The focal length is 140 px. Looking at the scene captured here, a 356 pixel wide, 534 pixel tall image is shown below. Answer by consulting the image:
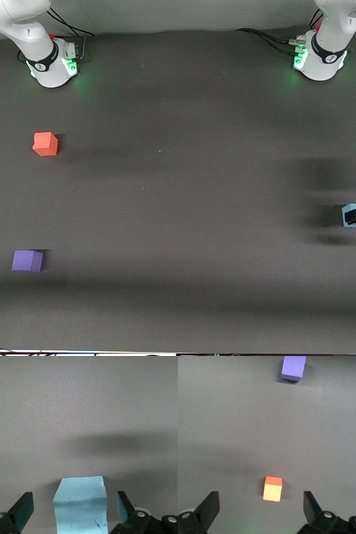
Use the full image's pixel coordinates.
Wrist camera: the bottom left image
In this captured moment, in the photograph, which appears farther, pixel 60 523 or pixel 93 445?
pixel 93 445

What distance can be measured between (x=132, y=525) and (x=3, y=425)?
193 mm

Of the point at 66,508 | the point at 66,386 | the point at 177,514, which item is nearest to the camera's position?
the point at 66,508

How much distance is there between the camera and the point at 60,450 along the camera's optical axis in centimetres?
19.6

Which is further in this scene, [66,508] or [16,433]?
[16,433]

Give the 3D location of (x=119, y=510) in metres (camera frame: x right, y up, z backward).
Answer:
(0.030, -0.063, -0.139)

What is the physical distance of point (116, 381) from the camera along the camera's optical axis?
0.183m

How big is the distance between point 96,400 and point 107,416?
0.080ft

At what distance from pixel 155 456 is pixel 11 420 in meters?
0.202

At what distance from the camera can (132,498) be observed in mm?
204

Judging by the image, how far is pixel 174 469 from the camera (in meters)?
0.197

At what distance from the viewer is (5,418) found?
19.2cm

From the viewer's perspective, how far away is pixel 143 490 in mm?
203

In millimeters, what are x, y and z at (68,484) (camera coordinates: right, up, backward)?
(-26, -50, -182)

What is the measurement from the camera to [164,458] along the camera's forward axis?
195 millimetres

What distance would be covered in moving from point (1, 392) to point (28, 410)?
0.043m

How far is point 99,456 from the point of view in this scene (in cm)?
19.7
